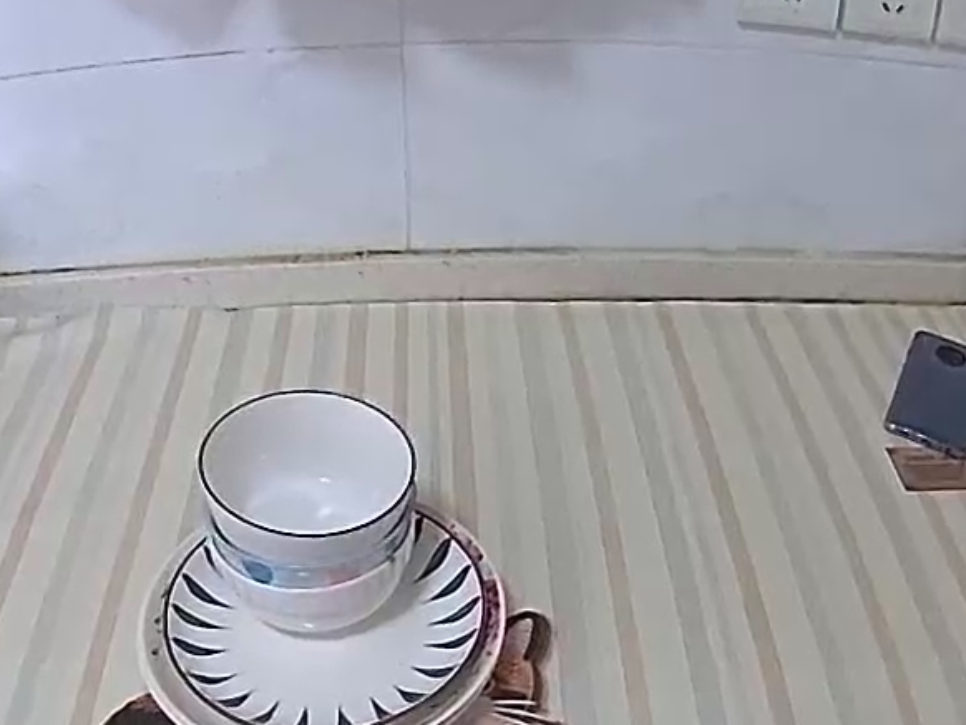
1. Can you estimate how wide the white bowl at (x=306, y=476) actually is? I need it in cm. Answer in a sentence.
The span of the white bowl at (x=306, y=476) from edge to edge is 11.1 cm.
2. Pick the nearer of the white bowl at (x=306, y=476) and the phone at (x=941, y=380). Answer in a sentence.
Between the white bowl at (x=306, y=476) and the phone at (x=941, y=380), the one more in the foreground is the white bowl.
